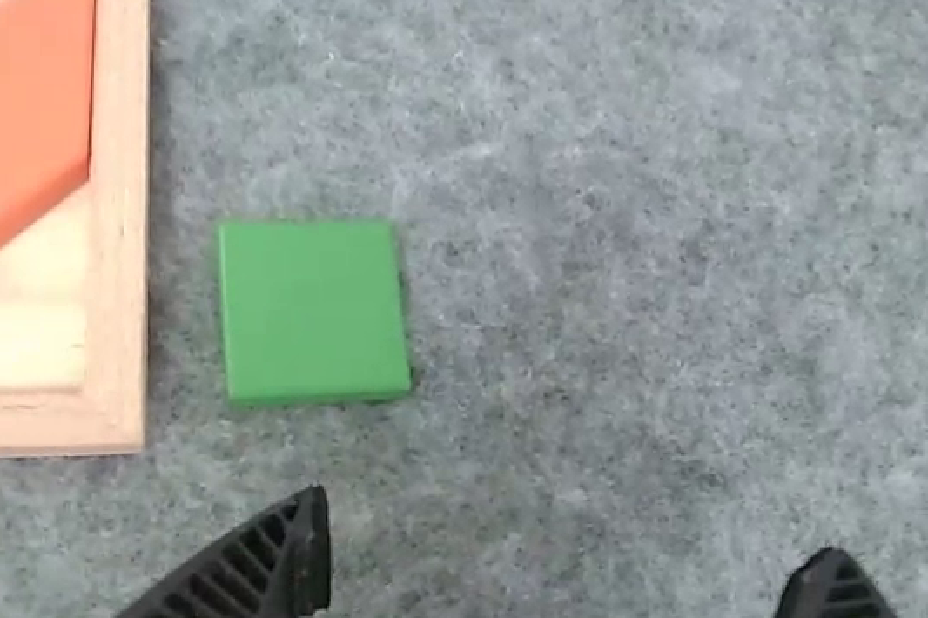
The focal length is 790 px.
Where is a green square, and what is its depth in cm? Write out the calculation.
Location: (312, 309)
Edges: (312, 221), (317, 402)
Apparent span = √((317 - 312)² + (402 - 221)²) = 181 px
True span ≈ 3.7 cm
Depth = focal length × true span / apparent span = 790 × 3.7 / 181 = 16.1 cm
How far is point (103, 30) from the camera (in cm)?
15.6
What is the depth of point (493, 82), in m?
0.18
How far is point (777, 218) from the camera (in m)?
0.20
